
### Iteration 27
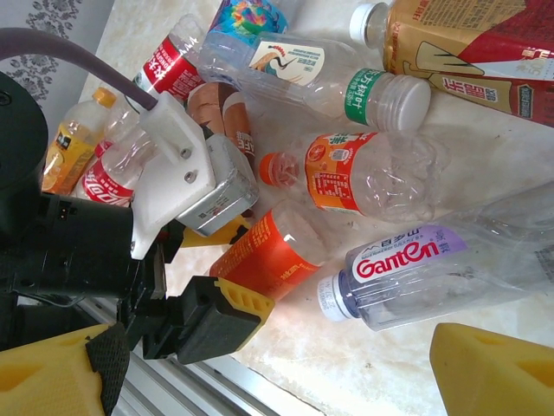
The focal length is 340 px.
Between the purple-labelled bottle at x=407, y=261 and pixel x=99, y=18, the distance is 0.83 metres.
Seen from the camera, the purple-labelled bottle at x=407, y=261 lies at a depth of 0.19 metres.
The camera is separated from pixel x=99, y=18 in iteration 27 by 0.72 metres.

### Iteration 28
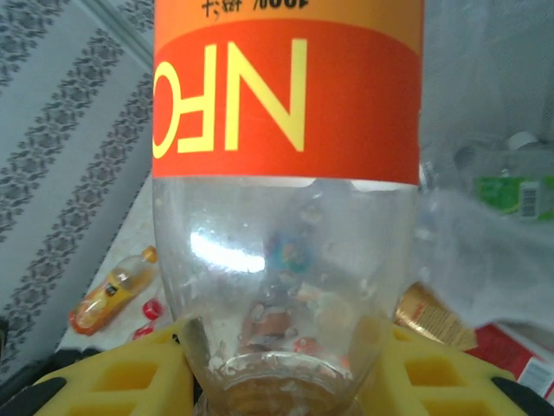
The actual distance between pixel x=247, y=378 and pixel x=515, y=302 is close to 0.33 metres.
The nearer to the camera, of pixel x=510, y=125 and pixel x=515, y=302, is pixel x=515, y=302.
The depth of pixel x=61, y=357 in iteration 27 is 0.07 metres.

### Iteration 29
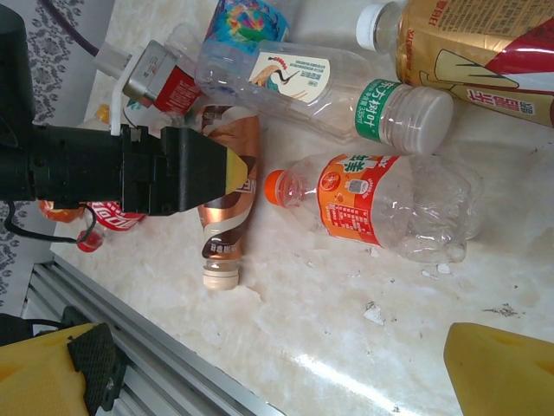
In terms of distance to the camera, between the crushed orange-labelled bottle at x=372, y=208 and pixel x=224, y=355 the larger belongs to pixel x=224, y=355.

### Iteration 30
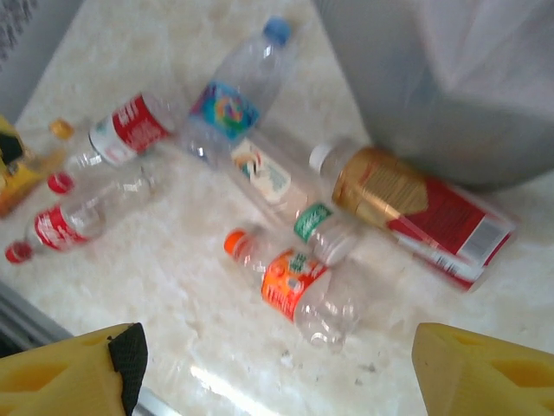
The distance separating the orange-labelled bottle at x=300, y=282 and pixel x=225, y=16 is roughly 0.42 metres.

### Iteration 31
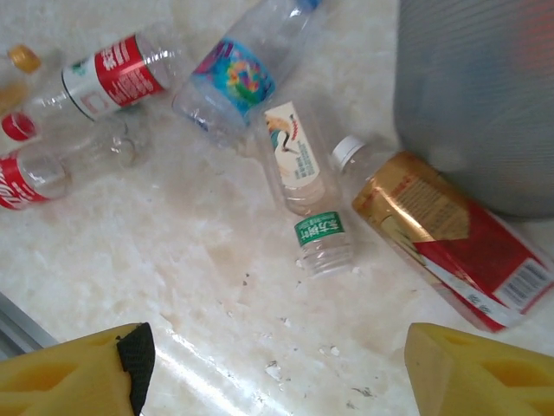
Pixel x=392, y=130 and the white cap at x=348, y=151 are 0.08 metres apart.
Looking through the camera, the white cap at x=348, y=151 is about 0.29 metres away.

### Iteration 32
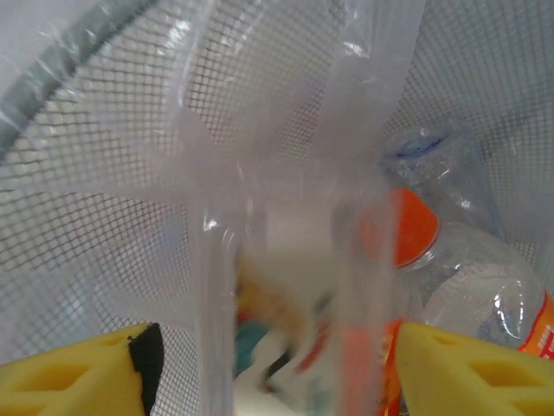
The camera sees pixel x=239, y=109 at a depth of 0.15 metres.
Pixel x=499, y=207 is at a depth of 0.20 metres.
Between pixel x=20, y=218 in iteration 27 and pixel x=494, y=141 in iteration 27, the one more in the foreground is pixel x=20, y=218 in iteration 27.
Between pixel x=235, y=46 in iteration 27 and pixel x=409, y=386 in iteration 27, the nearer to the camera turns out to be pixel x=409, y=386 in iteration 27.
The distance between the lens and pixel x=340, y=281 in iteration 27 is 0.22 metres.
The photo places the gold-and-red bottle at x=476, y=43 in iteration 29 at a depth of 0.17 metres.
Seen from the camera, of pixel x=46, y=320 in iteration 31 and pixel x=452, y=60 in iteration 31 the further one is pixel x=46, y=320 in iteration 31.
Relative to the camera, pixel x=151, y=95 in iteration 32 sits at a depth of 0.12 metres.
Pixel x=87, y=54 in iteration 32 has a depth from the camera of 0.10 metres.
